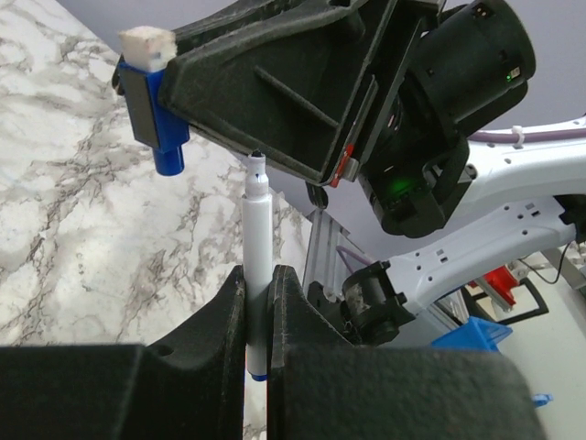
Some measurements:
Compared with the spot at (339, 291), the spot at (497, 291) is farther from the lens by 71.6 centimetres.
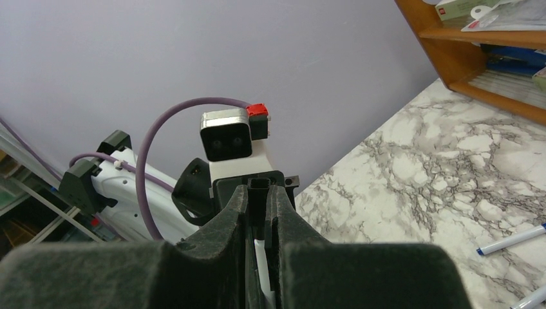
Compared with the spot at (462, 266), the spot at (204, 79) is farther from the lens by 33.9 centimetres.
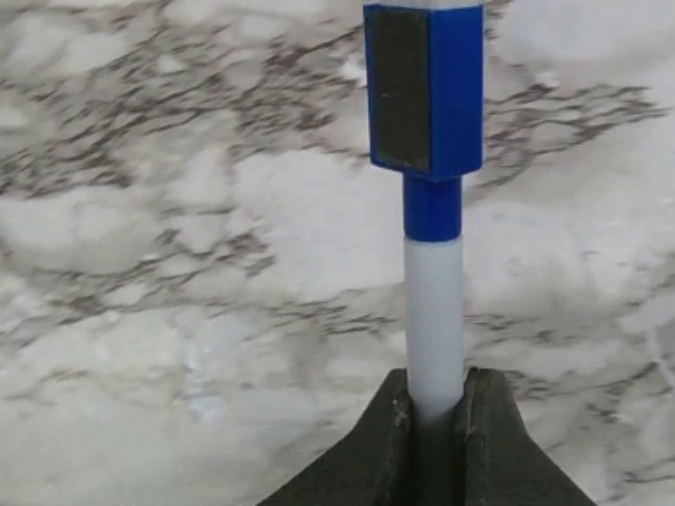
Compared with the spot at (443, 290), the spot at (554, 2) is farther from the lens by 10.7 centimetres.
